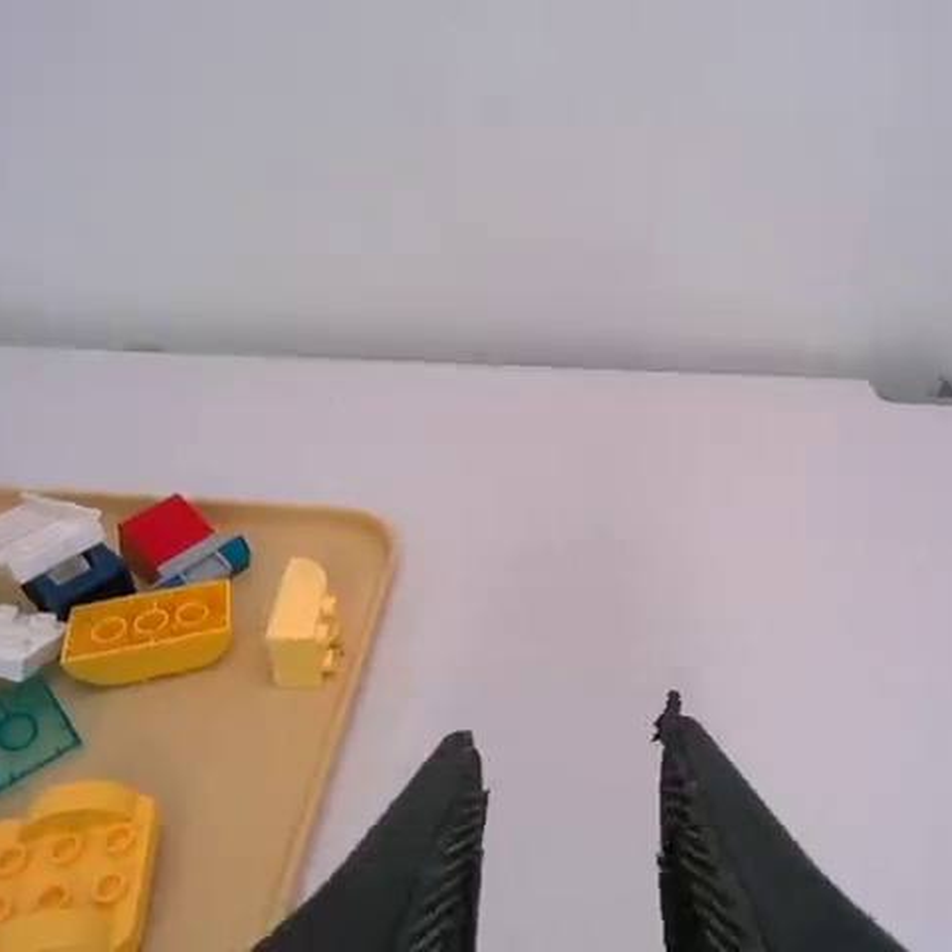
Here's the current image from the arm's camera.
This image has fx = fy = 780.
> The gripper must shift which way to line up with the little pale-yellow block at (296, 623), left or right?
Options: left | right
left
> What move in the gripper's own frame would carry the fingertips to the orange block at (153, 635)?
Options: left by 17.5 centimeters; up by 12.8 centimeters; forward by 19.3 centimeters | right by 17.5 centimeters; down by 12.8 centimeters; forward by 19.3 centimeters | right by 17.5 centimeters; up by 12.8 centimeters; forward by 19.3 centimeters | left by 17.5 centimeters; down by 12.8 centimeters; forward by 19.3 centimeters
left by 17.5 centimeters; down by 12.8 centimeters; forward by 19.3 centimeters
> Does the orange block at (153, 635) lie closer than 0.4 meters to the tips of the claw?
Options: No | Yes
Yes
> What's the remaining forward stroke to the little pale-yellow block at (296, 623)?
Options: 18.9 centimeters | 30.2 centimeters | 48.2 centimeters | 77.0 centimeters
18.9 centimeters
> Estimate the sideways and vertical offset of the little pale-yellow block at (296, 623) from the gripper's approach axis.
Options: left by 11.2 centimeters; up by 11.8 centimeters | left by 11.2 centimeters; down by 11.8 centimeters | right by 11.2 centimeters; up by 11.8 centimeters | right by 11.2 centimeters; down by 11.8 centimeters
left by 11.2 centimeters; down by 11.8 centimeters
